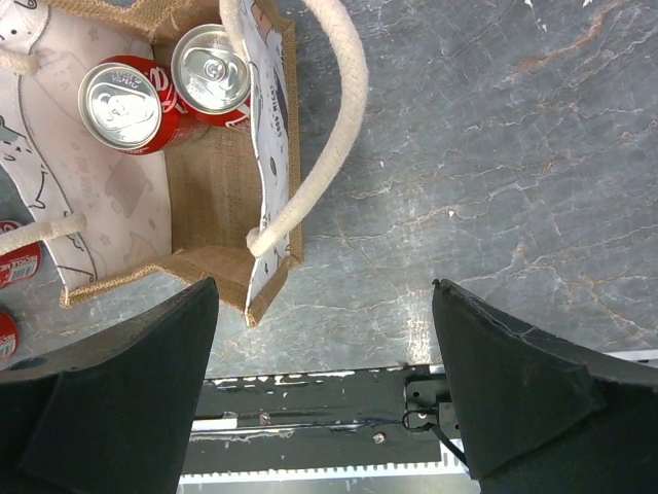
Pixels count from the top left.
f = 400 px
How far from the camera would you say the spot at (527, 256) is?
14.9 inches
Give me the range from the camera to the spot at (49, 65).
10.3 inches
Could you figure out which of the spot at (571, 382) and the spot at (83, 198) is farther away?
the spot at (83, 198)
